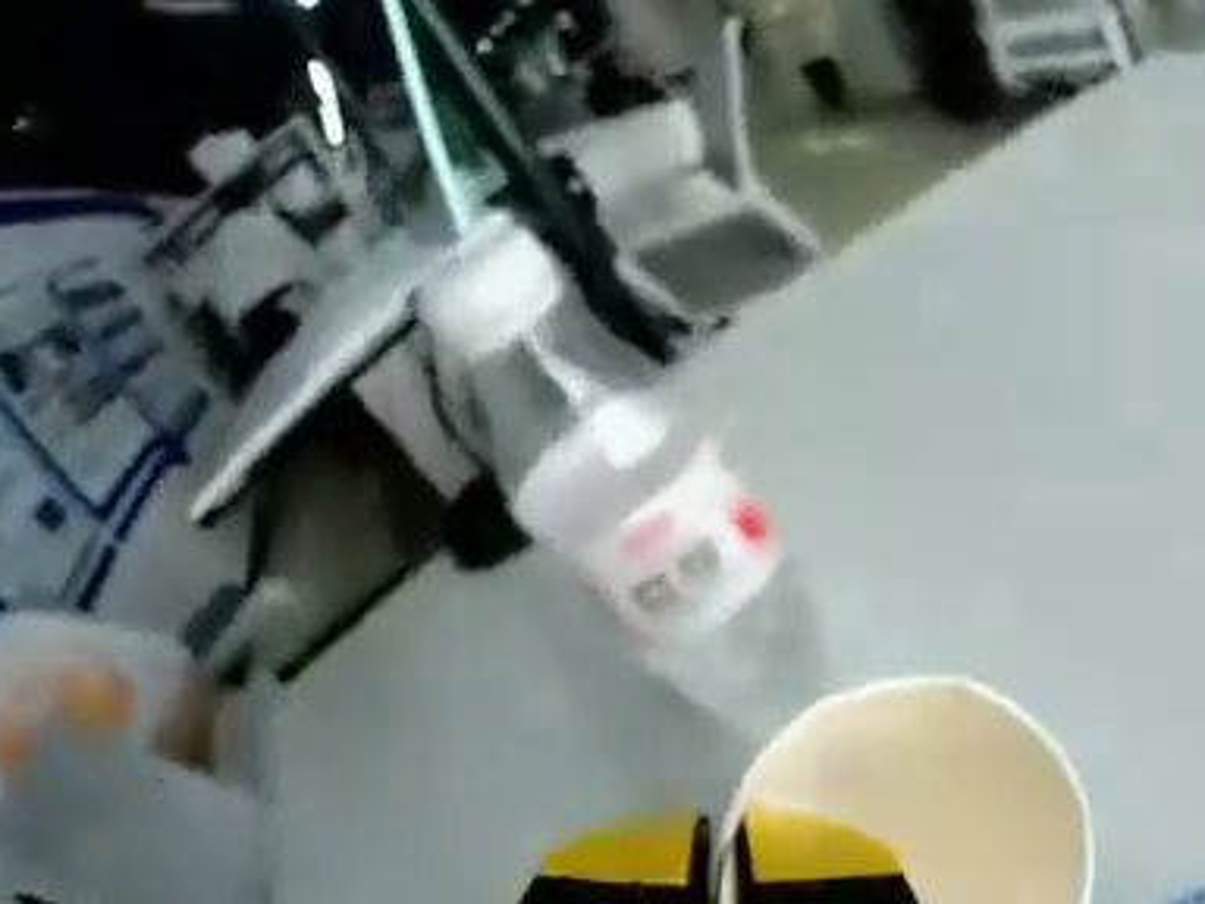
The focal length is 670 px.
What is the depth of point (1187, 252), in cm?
28.4
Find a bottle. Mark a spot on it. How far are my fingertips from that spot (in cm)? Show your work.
Where the fingertips would meet: at (752, 783), depth: about 12.8 cm
Bottle: at (607, 472), depth: about 15.0 cm
Ahead = object depth - fingertip depth = 15.0 - 12.8 = 2.2 cm
Right of the fingertips: about -3.2 cm
Down from the fingertips: about -6.4 cm
Straight-line distance = sqrt(ahead^2 + right^2 + down^2) = sqrt(2.2^2 + (-3.2)^2 + (-6.4)^2) = 7.5 cm
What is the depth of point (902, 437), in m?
0.29
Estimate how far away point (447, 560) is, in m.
0.40
